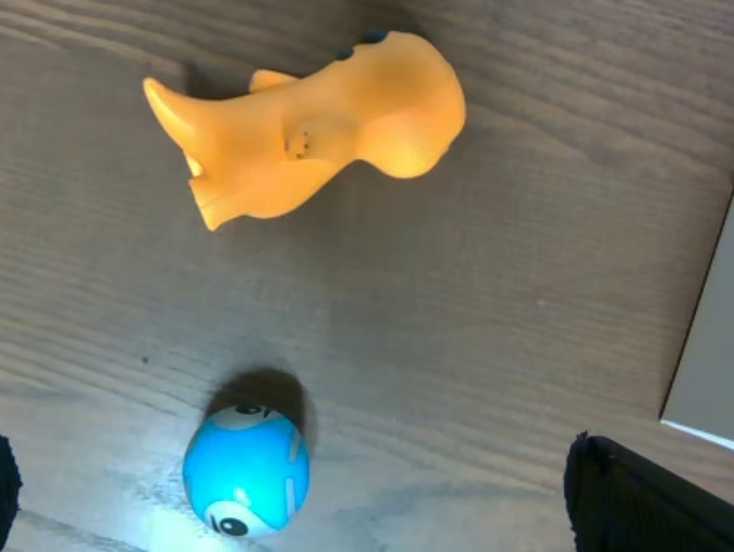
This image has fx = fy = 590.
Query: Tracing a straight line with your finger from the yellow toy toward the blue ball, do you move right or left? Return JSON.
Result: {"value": "left"}
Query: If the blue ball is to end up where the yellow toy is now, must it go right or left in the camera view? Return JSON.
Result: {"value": "right"}
